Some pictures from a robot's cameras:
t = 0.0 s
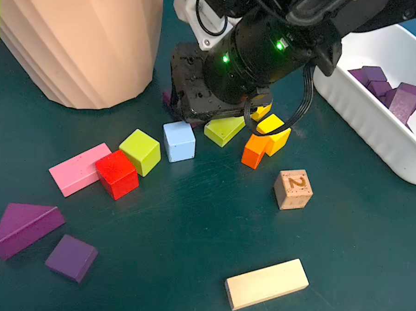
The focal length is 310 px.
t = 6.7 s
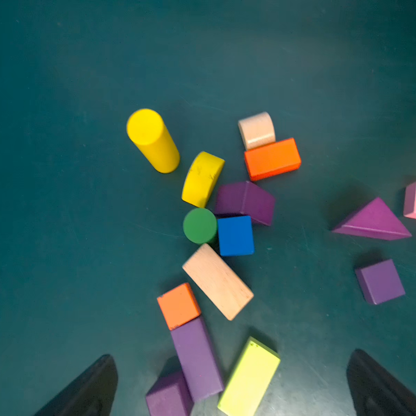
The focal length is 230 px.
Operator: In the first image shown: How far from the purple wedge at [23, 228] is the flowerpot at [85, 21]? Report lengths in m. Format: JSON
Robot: {"result_m": 0.174}
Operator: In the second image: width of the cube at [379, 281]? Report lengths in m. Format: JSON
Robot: {"result_m": 0.033}
